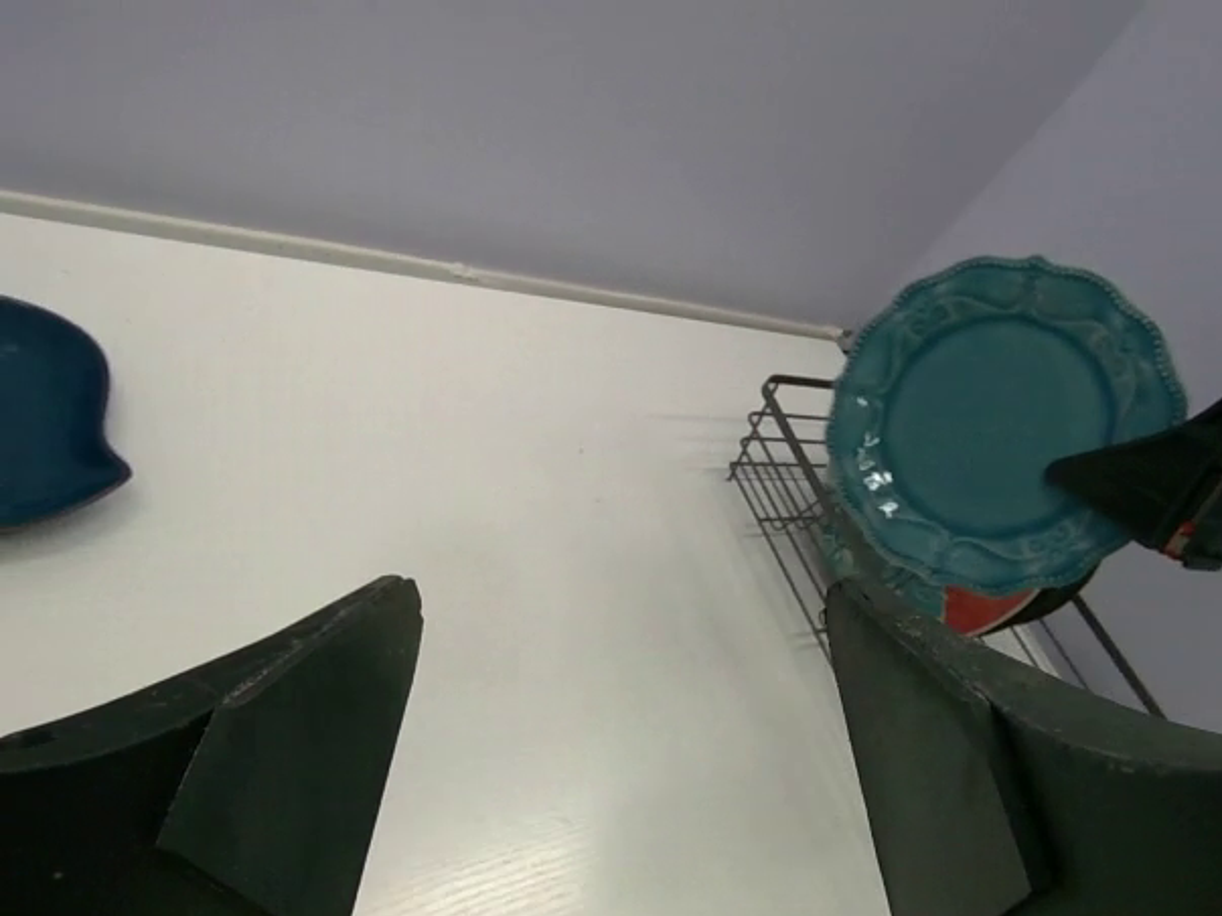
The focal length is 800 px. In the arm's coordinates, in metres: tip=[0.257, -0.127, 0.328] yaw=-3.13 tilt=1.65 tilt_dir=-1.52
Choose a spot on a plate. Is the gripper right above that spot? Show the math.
Plate: pixel (1002, 365)
Where the gripper would land: below the picture
Gap right in the picture ≈ 0.282 m
Gap up in the picture ≈ 0.310 m
Picture right, in the arm's axes = (cos(yaw), sin(yaw)) = (cos(-3.13), sin(-3.13)) = (-1.000, -0.012)
Picture up, in the arm's axes = (-sin(yaw), cos(yaw)) = (0.012, -1.000)
Move = gap right × picture right + gap up × picture up = 0.282 × (-1.000, -0.012) + 0.310 × (0.012, -1.000) = (-0.278, -0.313) m
Goal = tip + move = (0.257, -0.127) + (-0.278, -0.313) = (-0.021, -0.440) m
Distance to move = √((-0.278)² + (-0.313)²) = 0.419 m
Lined up (within 0.02 m)? 0.419 ≥ 0.02, so no
